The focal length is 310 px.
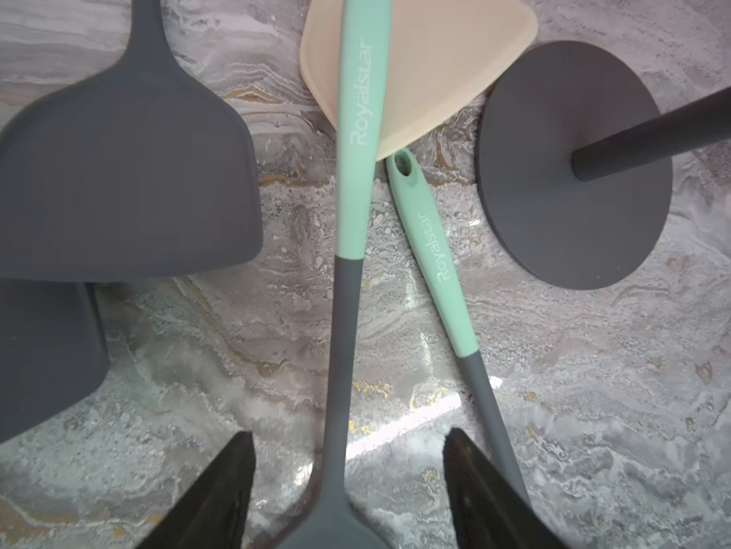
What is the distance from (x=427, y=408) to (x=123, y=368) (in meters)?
0.15

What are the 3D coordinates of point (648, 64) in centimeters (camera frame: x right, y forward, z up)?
(18.7, 21.1, 13.0)

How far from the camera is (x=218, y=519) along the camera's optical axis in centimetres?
7.1

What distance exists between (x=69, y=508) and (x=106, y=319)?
7.7cm

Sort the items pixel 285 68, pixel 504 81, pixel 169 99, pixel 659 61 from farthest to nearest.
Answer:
pixel 659 61 → pixel 504 81 → pixel 285 68 → pixel 169 99

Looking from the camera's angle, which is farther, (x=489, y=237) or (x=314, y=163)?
(x=489, y=237)

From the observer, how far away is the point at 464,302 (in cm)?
16.2

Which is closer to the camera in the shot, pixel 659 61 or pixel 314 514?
pixel 314 514

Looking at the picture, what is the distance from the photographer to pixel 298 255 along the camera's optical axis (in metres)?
0.15

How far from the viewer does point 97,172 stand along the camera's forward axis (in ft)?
0.35

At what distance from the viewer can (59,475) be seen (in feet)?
0.42

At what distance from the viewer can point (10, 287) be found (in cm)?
10.3

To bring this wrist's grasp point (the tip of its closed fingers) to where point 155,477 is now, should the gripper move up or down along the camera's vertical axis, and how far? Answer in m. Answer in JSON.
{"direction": "down", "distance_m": 0.038}

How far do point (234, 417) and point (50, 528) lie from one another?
0.08 m

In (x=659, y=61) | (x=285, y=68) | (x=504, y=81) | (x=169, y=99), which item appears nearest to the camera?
(x=169, y=99)

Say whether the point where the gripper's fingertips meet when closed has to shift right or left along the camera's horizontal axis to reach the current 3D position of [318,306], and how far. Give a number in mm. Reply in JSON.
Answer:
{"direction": "left", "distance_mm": 19}

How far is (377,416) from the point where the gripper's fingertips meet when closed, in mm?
71

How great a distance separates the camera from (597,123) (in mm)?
193

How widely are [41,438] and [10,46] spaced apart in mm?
157

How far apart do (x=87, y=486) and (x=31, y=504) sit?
0.02 metres

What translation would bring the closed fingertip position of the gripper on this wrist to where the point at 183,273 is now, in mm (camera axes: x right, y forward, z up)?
(-57, 5, 49)

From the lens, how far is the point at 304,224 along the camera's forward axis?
0.15 m

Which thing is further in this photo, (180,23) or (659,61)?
(659,61)

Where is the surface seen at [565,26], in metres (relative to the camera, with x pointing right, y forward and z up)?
(0.123, 0.194, 0.144)

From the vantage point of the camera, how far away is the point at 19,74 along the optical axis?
0.402 ft

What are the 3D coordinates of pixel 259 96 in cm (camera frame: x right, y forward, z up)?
(-5.3, 14.8, 8.2)

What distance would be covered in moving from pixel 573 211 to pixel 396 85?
0.13 meters
